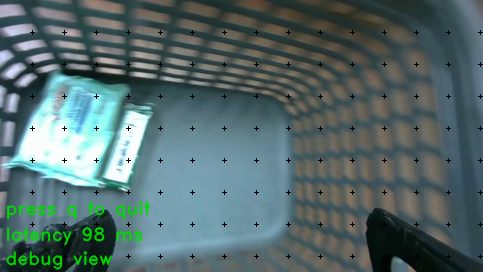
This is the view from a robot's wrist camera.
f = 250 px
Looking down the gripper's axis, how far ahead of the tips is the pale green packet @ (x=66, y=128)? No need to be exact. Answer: 17 centimetres
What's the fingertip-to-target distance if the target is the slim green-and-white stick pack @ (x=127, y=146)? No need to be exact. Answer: 23 centimetres
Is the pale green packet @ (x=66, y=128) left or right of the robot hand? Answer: left
